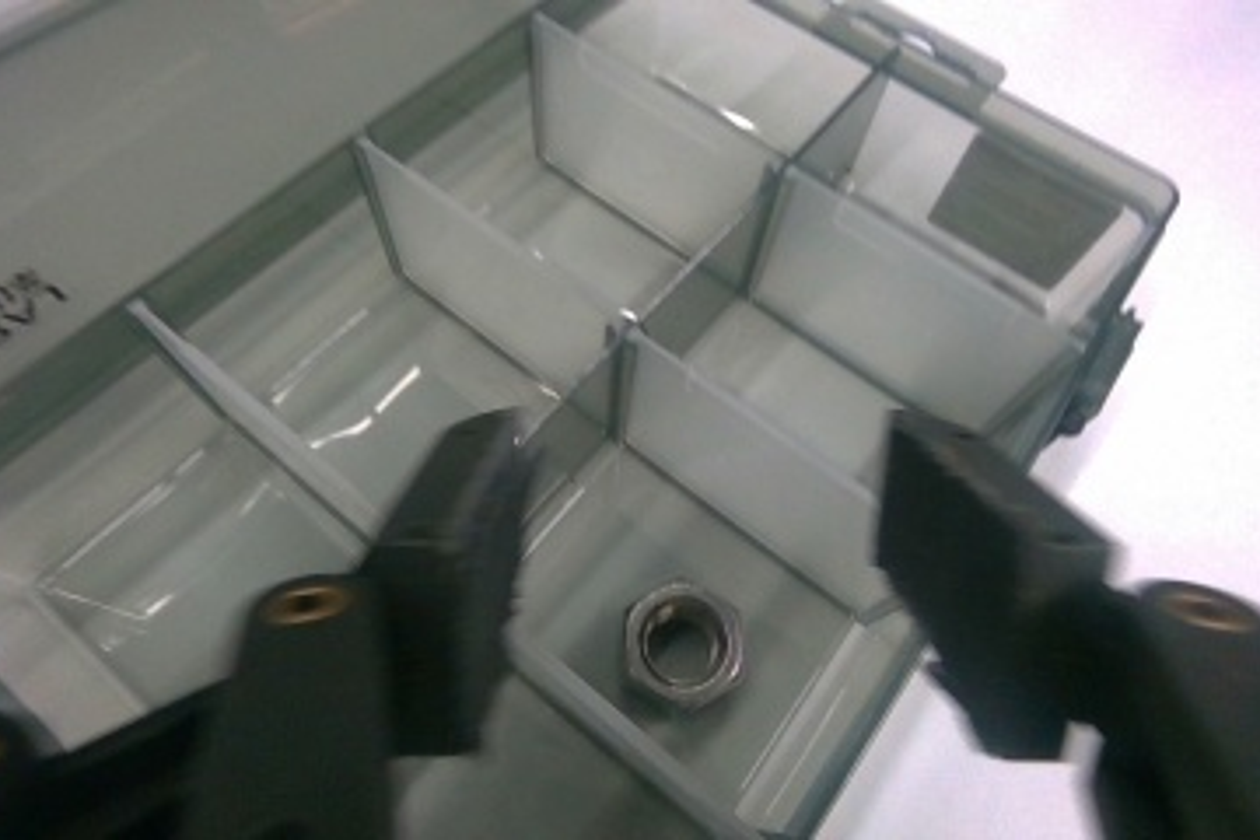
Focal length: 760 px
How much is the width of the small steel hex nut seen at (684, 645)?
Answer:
It measures about 2.1 cm.
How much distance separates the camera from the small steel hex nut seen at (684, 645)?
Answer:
Somewhere near 14.4 cm.
